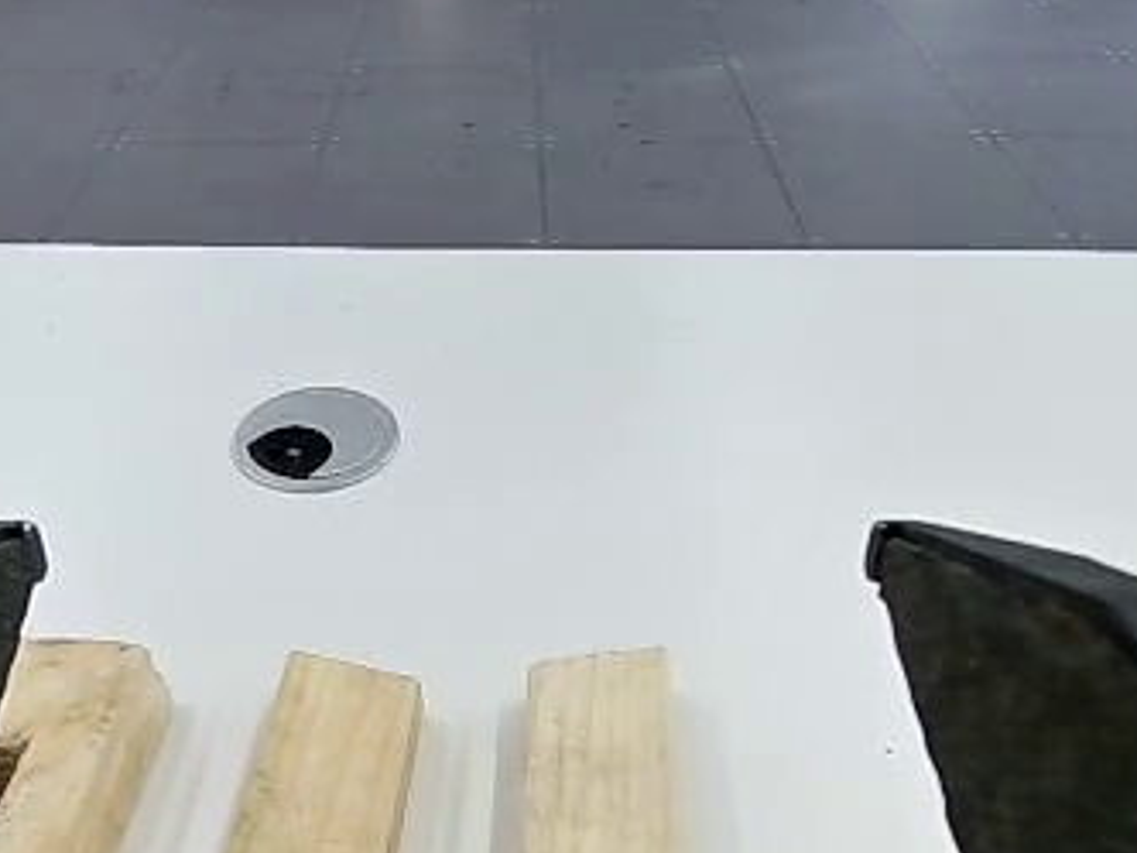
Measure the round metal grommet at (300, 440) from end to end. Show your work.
Physical size ≈ 5.8 cm
Edge pixels: (234, 440), (398, 440)
Size in pixels = 398 − 234 = 164 px
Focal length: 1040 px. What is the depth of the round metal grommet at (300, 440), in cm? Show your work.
Distance from the camera = focal length × physical size ÷ size in pixels = 1040 × 5.8 ÷ 164 = 36.8 cm
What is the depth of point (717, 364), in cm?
39.0
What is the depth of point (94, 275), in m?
0.45
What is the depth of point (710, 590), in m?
0.30
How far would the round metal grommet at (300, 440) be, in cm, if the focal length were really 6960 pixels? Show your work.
Distance from the camera = focal length × physical size ÷ size in pixels = 6960 × 5.8 ÷ 164 = 246.1 cm
